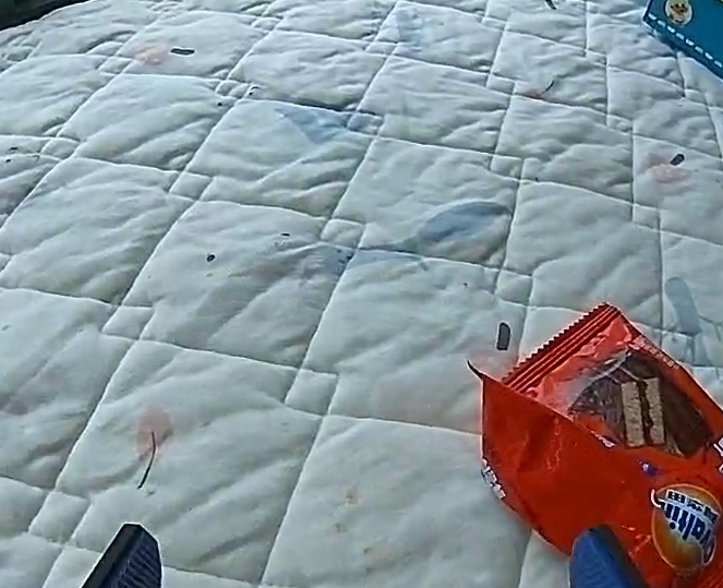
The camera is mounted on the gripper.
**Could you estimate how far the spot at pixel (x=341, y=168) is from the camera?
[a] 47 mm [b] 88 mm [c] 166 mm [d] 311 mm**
[d]

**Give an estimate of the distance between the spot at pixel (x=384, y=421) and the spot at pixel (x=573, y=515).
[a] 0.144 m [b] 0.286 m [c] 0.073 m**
[c]

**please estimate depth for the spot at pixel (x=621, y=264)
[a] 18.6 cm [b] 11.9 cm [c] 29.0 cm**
[c]

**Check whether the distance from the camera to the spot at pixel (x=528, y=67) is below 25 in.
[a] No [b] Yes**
[b]

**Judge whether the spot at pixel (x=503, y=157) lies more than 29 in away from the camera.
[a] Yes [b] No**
[b]

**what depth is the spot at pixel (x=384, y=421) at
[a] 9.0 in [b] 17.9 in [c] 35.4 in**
[a]

